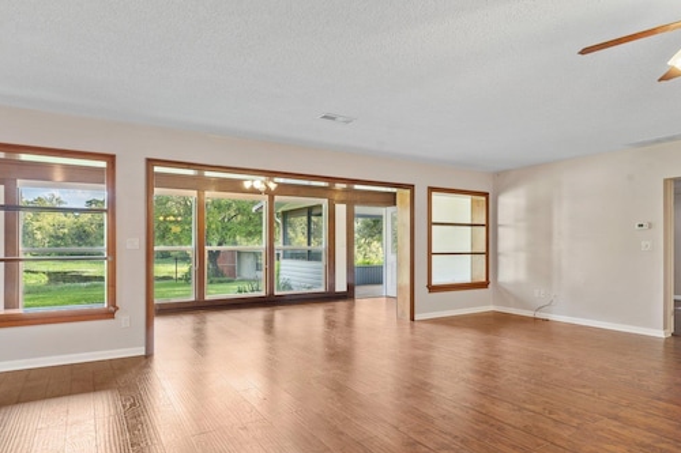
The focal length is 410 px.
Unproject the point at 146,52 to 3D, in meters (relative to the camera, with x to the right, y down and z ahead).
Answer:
(-1.32, -1.18, 2.85)

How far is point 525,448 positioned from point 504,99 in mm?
2836

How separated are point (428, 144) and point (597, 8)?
319 cm

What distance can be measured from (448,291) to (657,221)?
9.92 feet

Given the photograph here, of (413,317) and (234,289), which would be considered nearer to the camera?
(413,317)

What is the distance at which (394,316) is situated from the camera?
6.87 m

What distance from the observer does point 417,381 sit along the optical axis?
349cm

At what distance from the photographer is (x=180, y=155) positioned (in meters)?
4.73

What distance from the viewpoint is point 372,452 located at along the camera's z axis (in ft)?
7.44

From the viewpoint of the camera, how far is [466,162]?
6.57 m

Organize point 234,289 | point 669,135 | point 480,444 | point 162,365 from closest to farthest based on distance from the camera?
point 480,444, point 162,365, point 669,135, point 234,289

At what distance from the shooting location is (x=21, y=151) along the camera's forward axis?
13.1 feet

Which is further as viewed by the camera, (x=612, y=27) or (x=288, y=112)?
(x=288, y=112)

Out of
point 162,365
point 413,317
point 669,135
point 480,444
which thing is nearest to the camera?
point 480,444

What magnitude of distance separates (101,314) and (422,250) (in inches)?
177

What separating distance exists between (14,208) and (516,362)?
5.29 m

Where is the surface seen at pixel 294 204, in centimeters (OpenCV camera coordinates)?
(-103, -48, 929)

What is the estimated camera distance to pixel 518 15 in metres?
2.32

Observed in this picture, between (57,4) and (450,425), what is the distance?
341 cm

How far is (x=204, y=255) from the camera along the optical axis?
804 centimetres

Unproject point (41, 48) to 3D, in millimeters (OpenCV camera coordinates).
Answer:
(-1994, -1183, 2802)

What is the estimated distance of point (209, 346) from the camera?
4836 millimetres

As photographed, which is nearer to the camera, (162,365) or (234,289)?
(162,365)
